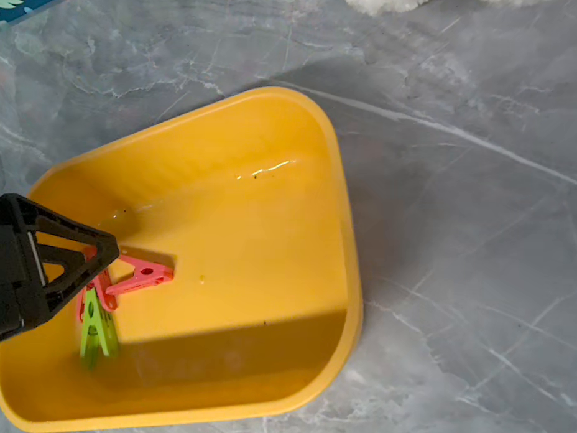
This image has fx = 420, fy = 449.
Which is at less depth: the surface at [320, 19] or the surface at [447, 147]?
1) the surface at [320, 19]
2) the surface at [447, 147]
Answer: 2
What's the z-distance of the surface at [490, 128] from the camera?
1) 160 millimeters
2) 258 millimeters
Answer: 2
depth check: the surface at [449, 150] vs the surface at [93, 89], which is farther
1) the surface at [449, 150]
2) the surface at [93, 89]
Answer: 2
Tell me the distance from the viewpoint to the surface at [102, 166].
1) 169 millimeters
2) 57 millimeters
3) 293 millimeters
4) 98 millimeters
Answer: 3
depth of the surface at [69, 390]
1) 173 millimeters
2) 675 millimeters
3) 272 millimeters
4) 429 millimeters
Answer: 3
